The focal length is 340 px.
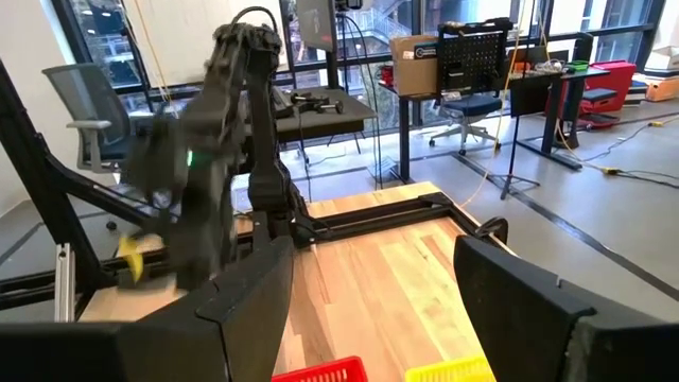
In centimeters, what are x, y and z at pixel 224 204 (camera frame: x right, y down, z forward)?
(-12.5, 1.4, 35.2)

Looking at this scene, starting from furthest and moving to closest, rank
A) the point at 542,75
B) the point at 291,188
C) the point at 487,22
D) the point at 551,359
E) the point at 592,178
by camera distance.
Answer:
the point at 592,178
the point at 542,75
the point at 487,22
the point at 291,188
the point at 551,359

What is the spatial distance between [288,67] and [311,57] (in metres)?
0.26

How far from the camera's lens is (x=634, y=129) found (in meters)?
3.56

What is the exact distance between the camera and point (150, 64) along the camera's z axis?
108.79 inches

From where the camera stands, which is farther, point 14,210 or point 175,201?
point 14,210

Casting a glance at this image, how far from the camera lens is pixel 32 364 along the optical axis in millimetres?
35

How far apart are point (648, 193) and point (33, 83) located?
4.68 m

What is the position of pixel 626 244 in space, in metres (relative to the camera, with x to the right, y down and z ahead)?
(1.611, 0.312, 1.958)

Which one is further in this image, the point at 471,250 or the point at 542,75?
the point at 542,75

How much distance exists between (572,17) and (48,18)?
5.17m

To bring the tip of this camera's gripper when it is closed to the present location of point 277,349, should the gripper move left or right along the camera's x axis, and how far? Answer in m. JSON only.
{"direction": "left", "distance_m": 0.029}

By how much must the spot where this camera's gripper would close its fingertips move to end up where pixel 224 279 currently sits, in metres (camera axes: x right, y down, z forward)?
(-0.037, 0.001, -0.035)

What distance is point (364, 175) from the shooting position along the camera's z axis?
299.6 cm

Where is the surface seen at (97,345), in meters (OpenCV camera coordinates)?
(-0.025, 0.016, 0.034)

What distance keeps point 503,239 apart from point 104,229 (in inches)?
108.93

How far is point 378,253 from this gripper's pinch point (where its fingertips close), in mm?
574

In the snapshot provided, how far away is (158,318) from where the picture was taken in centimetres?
5.8

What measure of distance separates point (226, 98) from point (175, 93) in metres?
2.88

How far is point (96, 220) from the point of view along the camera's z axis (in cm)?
263.9

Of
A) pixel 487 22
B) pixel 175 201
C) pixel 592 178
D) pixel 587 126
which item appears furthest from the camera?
pixel 587 126

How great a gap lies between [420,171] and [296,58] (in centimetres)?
154.5

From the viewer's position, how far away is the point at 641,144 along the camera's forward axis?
3.21m

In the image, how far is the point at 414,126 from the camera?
3690mm

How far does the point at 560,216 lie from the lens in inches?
89.25

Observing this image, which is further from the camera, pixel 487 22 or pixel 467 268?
pixel 487 22

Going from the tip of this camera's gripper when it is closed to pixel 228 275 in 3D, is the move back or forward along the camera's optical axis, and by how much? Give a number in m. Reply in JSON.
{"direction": "back", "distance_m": 0.033}
